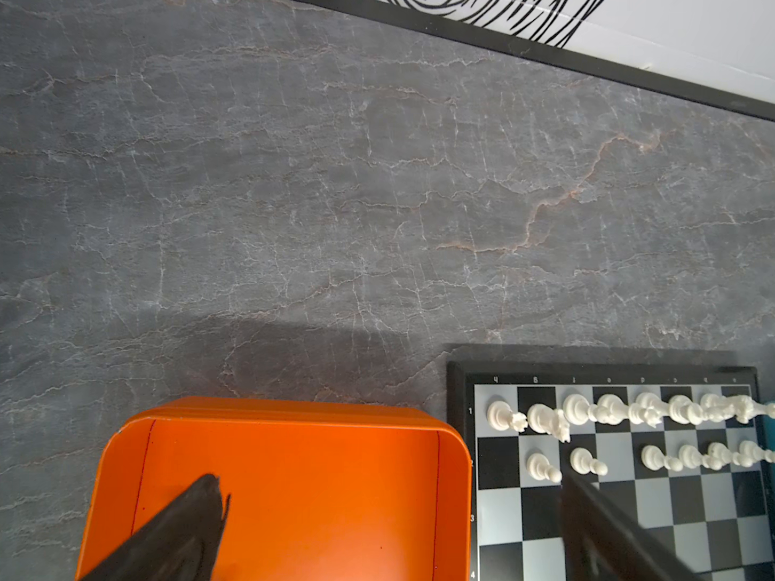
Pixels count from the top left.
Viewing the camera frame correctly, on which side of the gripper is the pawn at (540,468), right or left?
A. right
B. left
A.
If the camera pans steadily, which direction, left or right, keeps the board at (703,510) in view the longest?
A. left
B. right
B.
